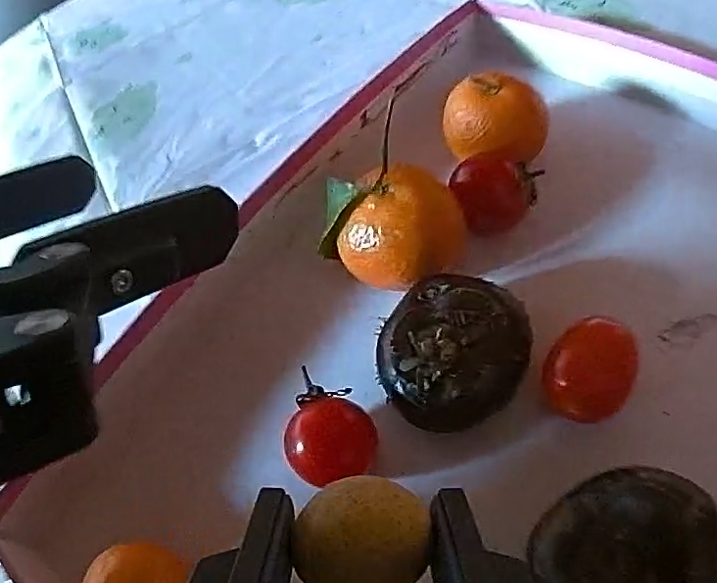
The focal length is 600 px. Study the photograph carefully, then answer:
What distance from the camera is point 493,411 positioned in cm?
15.8

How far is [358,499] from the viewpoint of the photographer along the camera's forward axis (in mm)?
105

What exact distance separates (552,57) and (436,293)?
15.0 centimetres

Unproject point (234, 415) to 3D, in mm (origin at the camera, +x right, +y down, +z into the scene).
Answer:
(-39, 39, 185)

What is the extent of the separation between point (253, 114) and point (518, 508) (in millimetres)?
218

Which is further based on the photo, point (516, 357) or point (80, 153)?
point (80, 153)

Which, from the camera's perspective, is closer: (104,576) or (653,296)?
(104,576)

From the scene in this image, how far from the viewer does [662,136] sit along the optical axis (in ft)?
0.722

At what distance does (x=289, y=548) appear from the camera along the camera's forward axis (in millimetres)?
106

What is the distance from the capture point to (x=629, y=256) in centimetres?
19.1

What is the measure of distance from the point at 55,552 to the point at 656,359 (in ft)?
0.662

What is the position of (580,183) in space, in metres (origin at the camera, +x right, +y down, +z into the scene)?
(0.083, -0.041, 0.213)

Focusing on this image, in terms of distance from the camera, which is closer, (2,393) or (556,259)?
(2,393)

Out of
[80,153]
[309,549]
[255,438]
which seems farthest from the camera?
[80,153]

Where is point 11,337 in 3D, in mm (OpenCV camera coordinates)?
(-45, 5, 69)

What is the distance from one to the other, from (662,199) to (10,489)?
0.243 meters

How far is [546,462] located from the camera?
15.8cm

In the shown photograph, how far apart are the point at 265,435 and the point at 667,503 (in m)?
0.117

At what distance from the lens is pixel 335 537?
0.101 metres

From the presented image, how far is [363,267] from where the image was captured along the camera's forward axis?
0.186 meters

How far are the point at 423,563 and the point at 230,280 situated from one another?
12.8 centimetres

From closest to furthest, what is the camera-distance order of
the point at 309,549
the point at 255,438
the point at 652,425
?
the point at 309,549
the point at 652,425
the point at 255,438

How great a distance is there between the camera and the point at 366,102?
0.229 metres
